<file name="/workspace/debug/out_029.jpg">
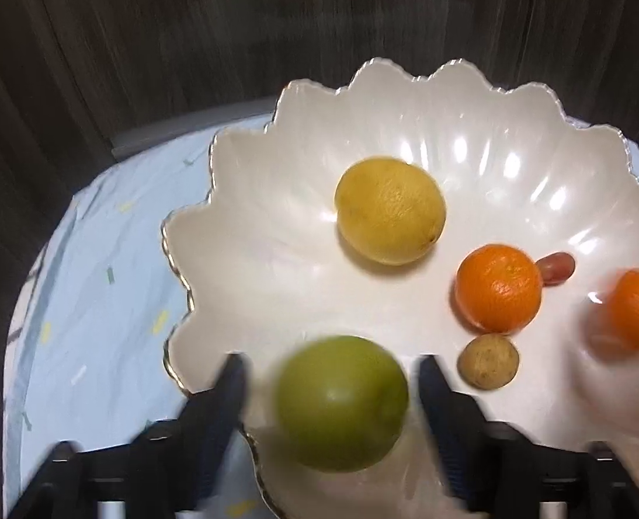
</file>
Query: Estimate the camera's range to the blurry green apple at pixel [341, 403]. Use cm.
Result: 8.1 cm
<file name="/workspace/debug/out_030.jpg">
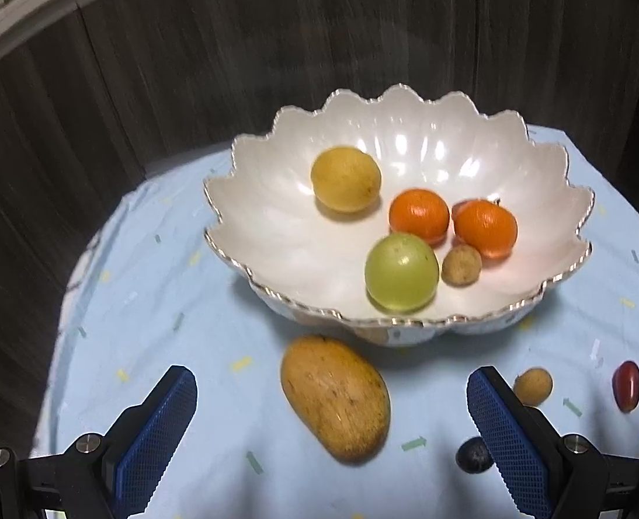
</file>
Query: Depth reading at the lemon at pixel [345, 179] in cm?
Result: 26.5 cm
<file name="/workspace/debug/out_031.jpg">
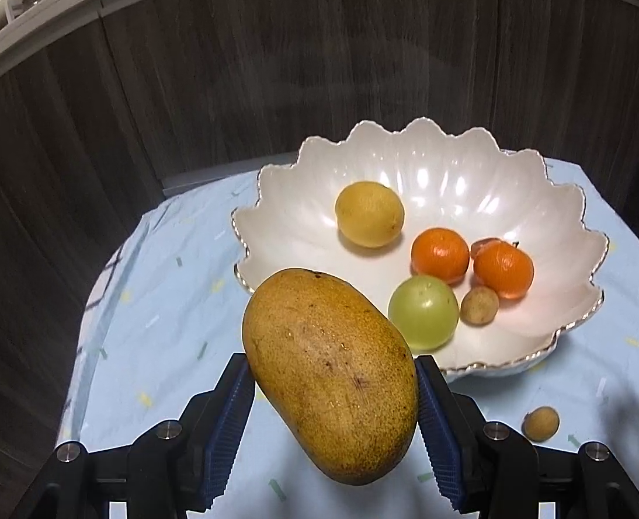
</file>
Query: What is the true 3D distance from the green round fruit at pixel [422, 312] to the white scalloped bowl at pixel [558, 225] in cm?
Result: 15.5 cm
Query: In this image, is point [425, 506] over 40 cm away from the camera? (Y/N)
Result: N
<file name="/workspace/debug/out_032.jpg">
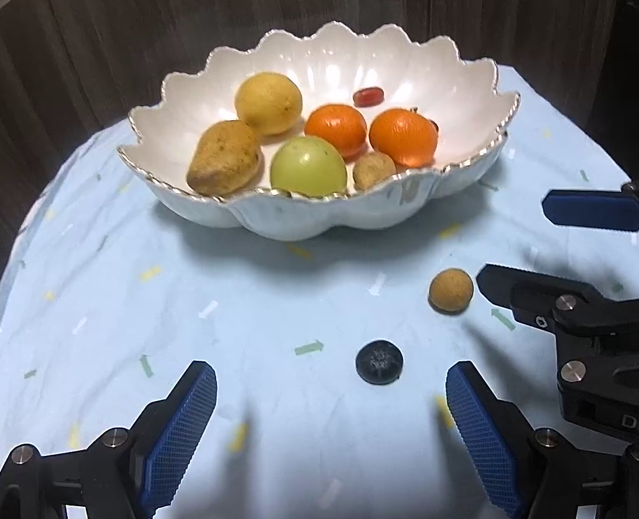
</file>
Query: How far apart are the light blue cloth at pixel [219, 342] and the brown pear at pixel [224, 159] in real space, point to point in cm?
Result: 11.7 cm
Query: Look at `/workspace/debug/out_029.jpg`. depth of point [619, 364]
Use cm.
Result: 13.4 cm
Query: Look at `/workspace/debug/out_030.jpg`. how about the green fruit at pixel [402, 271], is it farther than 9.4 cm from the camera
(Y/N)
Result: Y
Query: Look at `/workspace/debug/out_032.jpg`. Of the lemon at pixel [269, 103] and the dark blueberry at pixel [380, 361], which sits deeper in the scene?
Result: the lemon
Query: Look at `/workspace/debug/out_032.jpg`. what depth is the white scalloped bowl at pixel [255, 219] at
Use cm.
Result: 16.2 cm
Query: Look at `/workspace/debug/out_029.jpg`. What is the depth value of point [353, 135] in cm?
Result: 22.0 cm
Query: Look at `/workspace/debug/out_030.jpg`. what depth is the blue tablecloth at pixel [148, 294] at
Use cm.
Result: 26.8 cm
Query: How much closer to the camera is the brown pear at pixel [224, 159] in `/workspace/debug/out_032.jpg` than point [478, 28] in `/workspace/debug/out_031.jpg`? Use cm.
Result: 19.5 cm
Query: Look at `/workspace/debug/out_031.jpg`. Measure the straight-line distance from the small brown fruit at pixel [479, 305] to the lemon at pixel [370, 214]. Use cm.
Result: 10.6 cm
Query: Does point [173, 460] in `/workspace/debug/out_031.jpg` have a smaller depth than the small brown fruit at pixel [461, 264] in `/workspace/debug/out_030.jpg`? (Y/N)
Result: Y
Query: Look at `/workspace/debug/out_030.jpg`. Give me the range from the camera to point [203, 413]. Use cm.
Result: 19.6 cm
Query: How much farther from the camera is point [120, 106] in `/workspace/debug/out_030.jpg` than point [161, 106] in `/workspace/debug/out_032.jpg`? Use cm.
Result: 21.1 cm
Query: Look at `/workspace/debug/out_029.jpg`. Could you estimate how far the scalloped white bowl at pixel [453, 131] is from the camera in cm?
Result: 22.4 cm
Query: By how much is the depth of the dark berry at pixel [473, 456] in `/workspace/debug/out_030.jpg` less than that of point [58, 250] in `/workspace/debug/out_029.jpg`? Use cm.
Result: 7.3 cm
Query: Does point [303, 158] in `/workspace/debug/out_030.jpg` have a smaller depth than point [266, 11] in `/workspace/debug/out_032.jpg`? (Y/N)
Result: Y
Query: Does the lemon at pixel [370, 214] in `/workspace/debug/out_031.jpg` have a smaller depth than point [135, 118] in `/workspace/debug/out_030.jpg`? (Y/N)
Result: Y
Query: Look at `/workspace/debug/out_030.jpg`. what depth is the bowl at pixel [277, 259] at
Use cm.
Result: 26.1 cm
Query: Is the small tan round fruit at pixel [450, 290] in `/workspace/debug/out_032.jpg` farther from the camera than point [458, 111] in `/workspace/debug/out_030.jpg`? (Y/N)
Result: N
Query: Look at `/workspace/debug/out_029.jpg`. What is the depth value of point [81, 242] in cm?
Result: 23.1 cm
